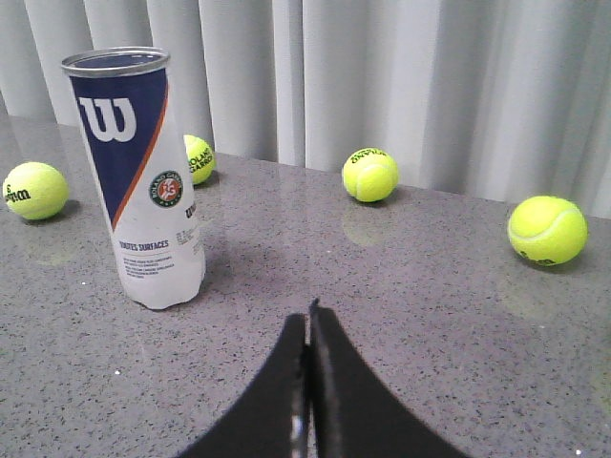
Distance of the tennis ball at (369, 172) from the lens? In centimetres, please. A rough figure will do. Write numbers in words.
Fifty-six centimetres.

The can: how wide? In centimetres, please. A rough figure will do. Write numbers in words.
Seven centimetres.

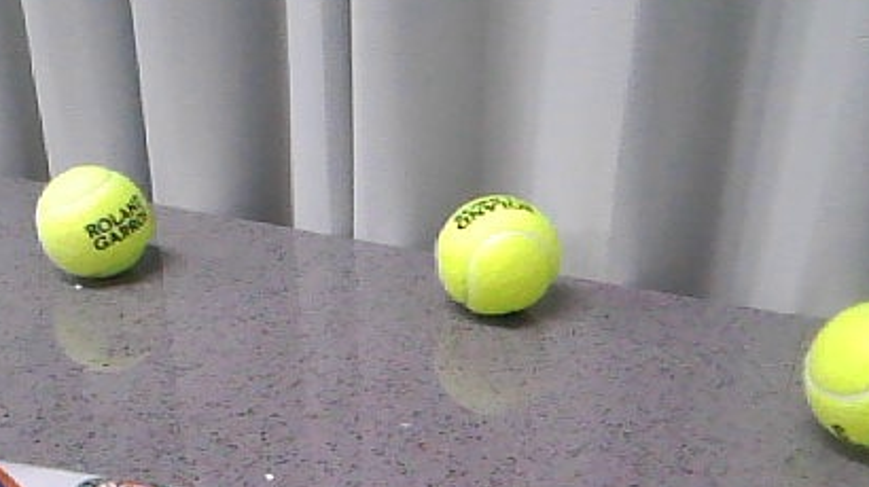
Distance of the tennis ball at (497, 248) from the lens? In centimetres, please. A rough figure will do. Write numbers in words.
Fifty-six centimetres.

